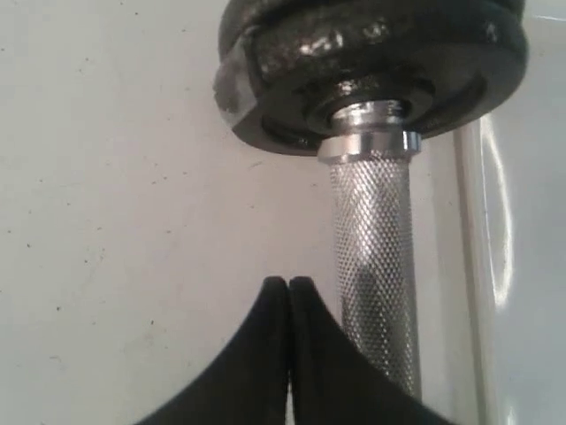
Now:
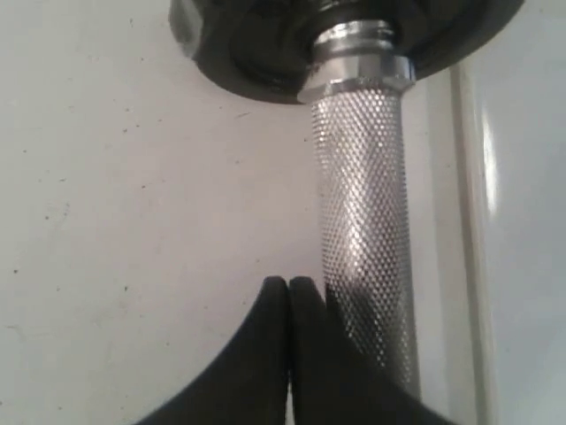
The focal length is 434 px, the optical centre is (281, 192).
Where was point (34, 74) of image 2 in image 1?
[76, 135]
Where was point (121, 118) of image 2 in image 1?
[150, 170]
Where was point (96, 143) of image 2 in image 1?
[129, 193]
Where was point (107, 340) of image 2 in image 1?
[135, 370]
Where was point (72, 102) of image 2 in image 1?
[108, 157]
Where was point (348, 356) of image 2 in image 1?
on the gripper
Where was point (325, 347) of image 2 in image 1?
on the gripper
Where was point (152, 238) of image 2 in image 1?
[176, 277]
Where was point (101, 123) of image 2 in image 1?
[133, 175]
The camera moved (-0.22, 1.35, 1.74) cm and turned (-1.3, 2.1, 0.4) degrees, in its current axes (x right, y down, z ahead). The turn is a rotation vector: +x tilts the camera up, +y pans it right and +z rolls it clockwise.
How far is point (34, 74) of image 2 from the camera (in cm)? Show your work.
Same point in image 1: (76, 135)
Lens distortion: small
With the camera's turn undone = (76, 135) rotated by (1.3, -2.1, -0.4) degrees = (55, 125)
Parallax in y = 125 - 74 = 51 px
Pixels from centre = 125 - 192 = -67 px
Depth = (focal length * move down - pixels from centre * move ahead) / parallax = (434 * 1.35 - (-67) * 1.74) / 51 = (585.9 - (-116.58)) / 51 = 702.48 / 51 = 13.8 cm
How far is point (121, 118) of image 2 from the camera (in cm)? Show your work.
Same point in image 1: (150, 170)
Lens distortion: small
With the camera's turn undone = (150, 170) rotated by (1.3, -2.1, -0.4) degrees = (132, 161)
Parallax in y = 161 - 118 = 43 px
Pixels from centre = 161 - 192 = -31 px
Depth = (focal length * move down - pixels from centre * move ahead) / parallax = (434 * 1.35 - (-31) * 1.74) / 43 = (585.9 - (-53.94)) / 43 = 639.84 / 43 = 14.9 cm
